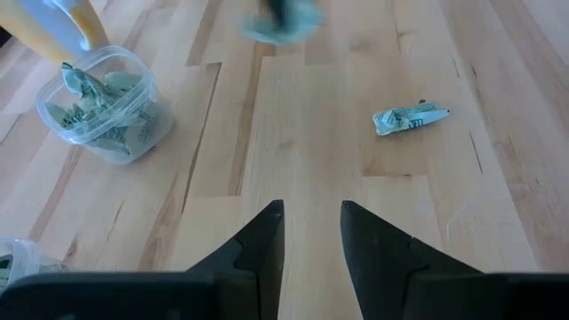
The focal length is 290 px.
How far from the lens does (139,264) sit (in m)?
0.20

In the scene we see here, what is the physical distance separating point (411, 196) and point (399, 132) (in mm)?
52

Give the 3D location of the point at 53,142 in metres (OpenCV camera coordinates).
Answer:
(-0.231, -0.020, 0.281)

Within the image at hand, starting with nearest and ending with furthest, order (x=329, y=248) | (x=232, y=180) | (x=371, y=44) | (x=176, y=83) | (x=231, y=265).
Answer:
1. (x=231, y=265)
2. (x=329, y=248)
3. (x=232, y=180)
4. (x=371, y=44)
5. (x=176, y=83)

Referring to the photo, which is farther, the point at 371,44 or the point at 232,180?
the point at 371,44

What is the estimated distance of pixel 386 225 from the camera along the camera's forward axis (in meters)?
0.08

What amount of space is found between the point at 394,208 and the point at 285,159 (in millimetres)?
85

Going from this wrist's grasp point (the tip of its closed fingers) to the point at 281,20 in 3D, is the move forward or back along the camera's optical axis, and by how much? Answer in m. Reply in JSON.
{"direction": "forward", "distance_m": 0.045}

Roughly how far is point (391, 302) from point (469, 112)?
0.20 metres

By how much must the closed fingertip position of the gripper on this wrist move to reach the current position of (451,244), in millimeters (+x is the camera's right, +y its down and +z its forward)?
(86, 29, 58)

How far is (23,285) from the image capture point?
3.5 cm

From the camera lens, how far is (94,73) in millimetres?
254

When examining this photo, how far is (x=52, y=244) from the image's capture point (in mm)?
219

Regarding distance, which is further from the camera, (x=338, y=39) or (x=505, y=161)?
(x=338, y=39)

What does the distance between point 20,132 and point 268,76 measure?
26.9cm

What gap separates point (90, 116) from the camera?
0.697 ft

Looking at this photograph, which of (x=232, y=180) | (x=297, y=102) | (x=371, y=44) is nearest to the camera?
(x=232, y=180)

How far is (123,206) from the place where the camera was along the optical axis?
0.741 ft

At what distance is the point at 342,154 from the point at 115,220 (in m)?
0.18

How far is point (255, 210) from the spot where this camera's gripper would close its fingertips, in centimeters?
10.0

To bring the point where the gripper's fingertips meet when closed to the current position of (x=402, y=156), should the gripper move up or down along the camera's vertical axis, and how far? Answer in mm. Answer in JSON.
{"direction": "up", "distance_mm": 24}

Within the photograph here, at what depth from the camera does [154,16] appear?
377mm

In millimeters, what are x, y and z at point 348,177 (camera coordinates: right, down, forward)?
(43, 10, 203)

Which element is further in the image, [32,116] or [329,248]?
[32,116]

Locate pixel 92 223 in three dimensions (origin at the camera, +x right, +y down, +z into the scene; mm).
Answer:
(-152, 48, 223)

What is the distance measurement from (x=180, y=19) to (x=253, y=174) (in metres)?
0.26

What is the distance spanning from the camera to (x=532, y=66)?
0.736ft
